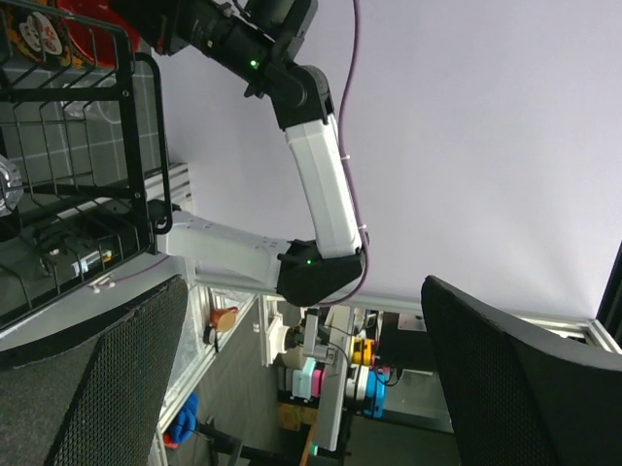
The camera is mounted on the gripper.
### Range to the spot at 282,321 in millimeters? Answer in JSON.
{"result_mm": 1641}

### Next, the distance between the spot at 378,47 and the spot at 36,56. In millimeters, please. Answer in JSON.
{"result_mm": 542}

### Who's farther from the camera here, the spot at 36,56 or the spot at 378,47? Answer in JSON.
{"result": "spot at 378,47"}

